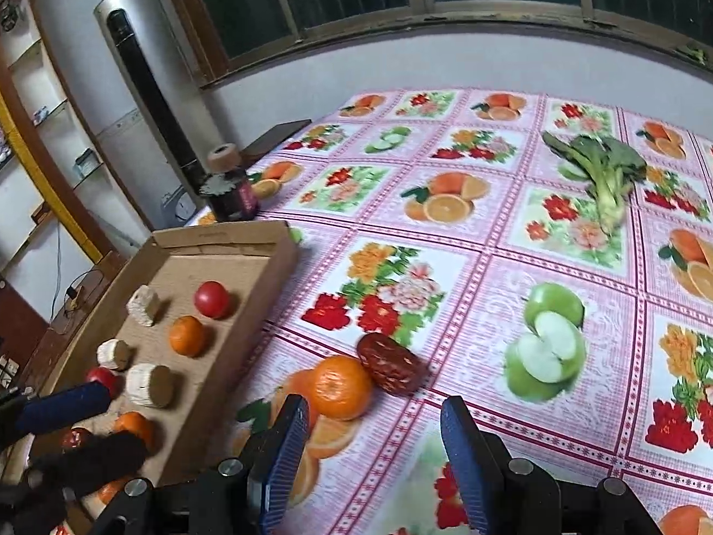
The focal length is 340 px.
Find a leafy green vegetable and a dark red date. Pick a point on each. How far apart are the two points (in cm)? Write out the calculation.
Leafy green vegetable: pixel (603, 176), depth ≈ 23.1 cm
Dark red date: pixel (391, 363), depth ≈ 18.2 cm
Offset across the image ≈ 25.0 cm
Depth offset = 23.1 - 18.2 = 4.9 cm
Total distance = sqrt(offset across the image^2 + depth offset^2) = sqrt(25.0^2 + 4.9^2) = 25.5 cm
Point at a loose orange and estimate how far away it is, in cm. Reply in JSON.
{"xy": [340, 386], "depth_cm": 17.3}
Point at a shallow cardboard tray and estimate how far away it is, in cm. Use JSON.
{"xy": [276, 253], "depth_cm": 25.3}
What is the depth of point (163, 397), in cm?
21.1
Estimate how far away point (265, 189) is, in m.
0.399
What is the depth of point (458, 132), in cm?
38.2
